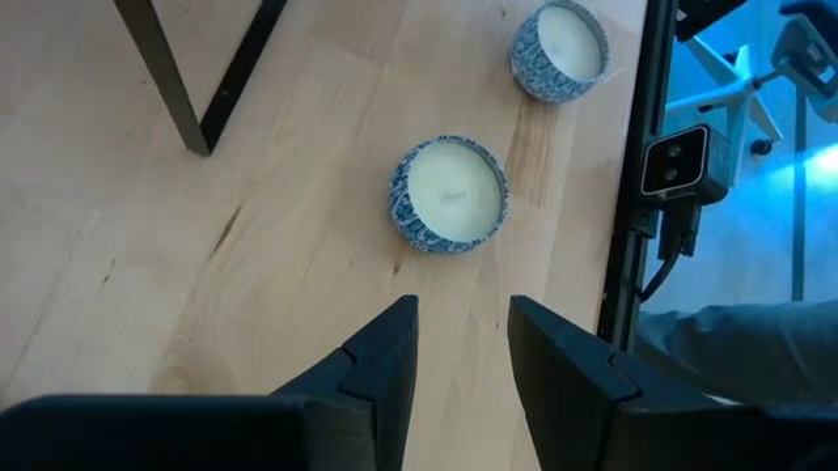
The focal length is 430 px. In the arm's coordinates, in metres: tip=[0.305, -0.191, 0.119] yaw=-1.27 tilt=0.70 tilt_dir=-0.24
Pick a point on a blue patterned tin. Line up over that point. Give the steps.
Blue patterned tin: pixel (449, 194)
Where the gripper would land: (348, 329)
Offset right in the image ≈ 0.043 m
Offset up in the image ≈ 0.068 m
Image right, in the arm's axes = (cos(yaw), sin(yaw)) = (cos(-1.27), sin(-1.27)) = (0.296, -0.955)
Image up, in the arm's axes = (-sin(yaw), cos(yaw)) = (0.955, 0.296)
Move = offset right * image right + offset up * image up = 0.043 * (0.296, -0.955) + 0.068 * (0.955, 0.296) = (0.078, -0.021) m
Target = tip + move = (0.305, -0.191) + (0.078, -0.021) = (0.383, -0.212) m
Distance to move = sqrt(0.078^2 + (-0.021)^2) = 0.081 m
Lined up already (within 0.02 m)? 0.081 >= 0.02, so no
